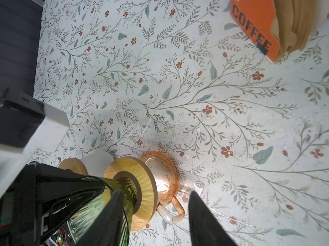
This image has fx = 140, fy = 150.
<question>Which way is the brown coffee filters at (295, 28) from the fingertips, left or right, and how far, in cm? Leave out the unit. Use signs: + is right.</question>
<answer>+17.3</answer>
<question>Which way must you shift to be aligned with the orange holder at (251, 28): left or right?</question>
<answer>right</answer>
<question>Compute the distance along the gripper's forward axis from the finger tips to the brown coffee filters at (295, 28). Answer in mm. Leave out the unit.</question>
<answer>135</answer>
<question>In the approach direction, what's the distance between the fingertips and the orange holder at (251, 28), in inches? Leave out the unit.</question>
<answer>7.3</answer>
